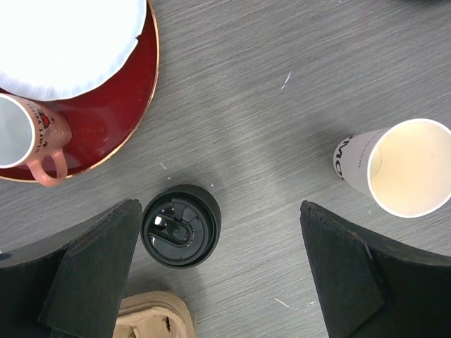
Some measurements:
Input: To centre the red plate at 106,115, which direction would be productive to pan, right or left?
Output: left
Input: If this photo were rotated 360 degrees, which side would the cup at 399,172 be on, right or left?
Output: right
Input: Switching this landscape shot to portrait by rotating it 90 degrees to the left, is the black lid at 180,229 below or above the cup at 399,172?
Output: below
Input: Which of the cup at 399,172 or the black lid at 180,229 survives longer if the picture is cropped downward from its top?
Output: the black lid
